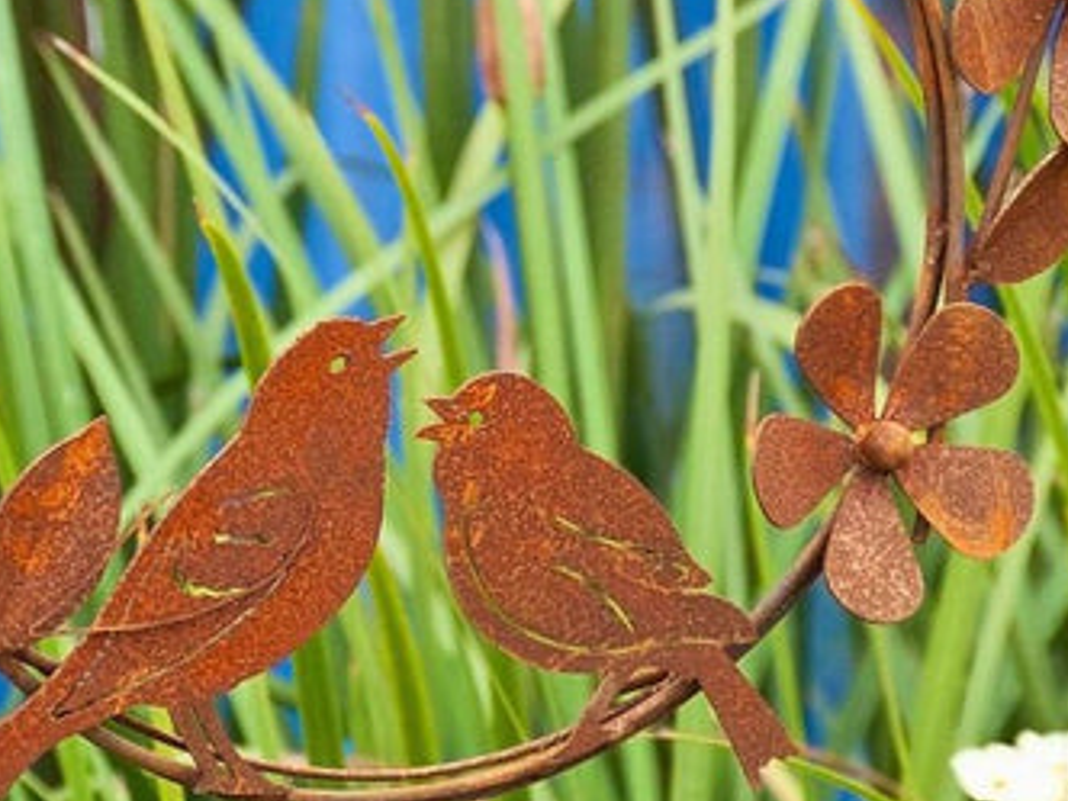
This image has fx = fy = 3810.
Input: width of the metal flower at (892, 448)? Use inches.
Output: The metal flower at (892, 448): about 2.7 in.
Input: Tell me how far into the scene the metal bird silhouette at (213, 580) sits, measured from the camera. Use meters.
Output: Depth: 0.980 m.
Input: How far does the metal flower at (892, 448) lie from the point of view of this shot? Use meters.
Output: About 0.999 m.
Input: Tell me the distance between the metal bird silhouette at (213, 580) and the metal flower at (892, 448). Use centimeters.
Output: Best guess: 18.1 cm.
